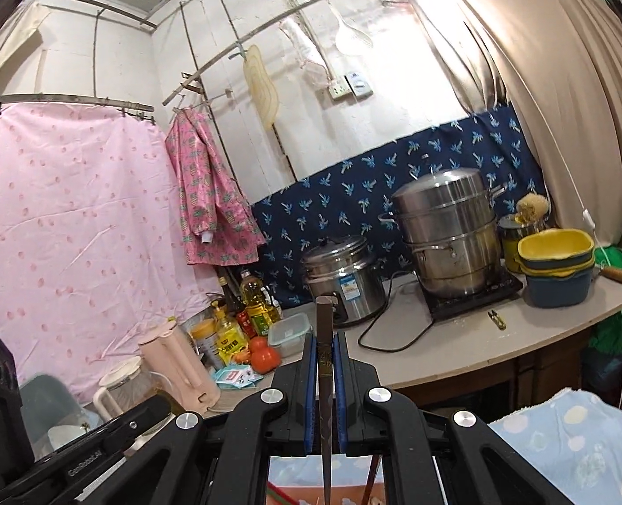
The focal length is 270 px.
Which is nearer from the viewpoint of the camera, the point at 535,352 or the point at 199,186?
the point at 535,352

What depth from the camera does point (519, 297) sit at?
23.19 inches

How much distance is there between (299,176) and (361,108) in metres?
0.41

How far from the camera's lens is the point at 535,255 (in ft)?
1.83

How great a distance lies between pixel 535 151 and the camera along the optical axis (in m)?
0.66

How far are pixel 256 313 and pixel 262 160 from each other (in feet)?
2.28

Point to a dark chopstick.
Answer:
(324, 376)

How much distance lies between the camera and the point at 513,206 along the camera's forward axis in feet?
2.55

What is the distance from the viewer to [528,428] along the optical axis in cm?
26.7

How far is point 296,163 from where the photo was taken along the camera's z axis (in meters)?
1.18

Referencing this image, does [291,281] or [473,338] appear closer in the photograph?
[473,338]

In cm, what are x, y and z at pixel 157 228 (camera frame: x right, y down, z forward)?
(-62.7, -10.8, 99.5)

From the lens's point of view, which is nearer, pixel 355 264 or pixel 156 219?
pixel 355 264

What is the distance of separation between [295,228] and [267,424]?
1.09m

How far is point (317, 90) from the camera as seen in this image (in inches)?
42.32

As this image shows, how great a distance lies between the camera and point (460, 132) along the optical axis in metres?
0.84

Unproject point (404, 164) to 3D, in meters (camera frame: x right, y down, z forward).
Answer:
(0.345, -0.335, 0.948)

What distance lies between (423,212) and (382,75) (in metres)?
0.75
